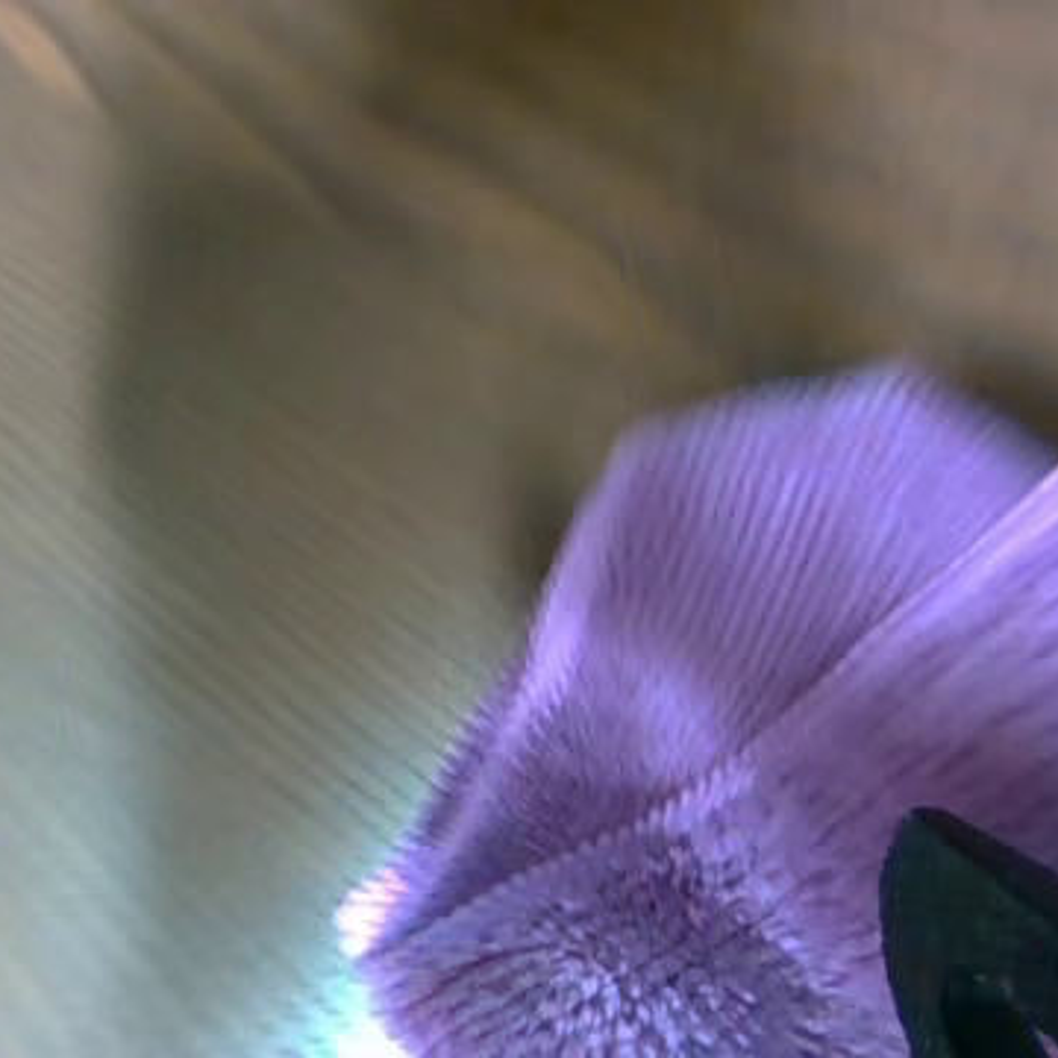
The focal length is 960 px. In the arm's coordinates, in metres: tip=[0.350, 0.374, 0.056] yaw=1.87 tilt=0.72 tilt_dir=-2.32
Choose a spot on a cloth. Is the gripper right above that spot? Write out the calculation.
Cloth: pixel (886, 615)
Where the gripper would land: (570, 816)
Gap right in the image ≈ 0.046 m
Gap up in the image ≈ 0.029 m
Image right, in the arm's axes = (cos(yaw), sin(yaw)) = (cos(1.87), sin(1.87)) = (-0.295, 0.956)
Image up, in the arm's axes = (-sin(yaw), cos(yaw)) = (-0.956, -0.295)
Move = gap right × image right + gap up × image up = 0.046 × (-0.295, 0.956) + 0.029 × (-0.956, -0.295) = (-0.041, 0.035) m
Target = tip + move = (0.350, 0.374) + (-0.041, 0.035) = (0.309, 0.409) m
Distance to move = √((-0.041)² + 0.035²) = 0.054 m
Lined up (within 0.02 m)? 0.054 ≥ 0.02, so no
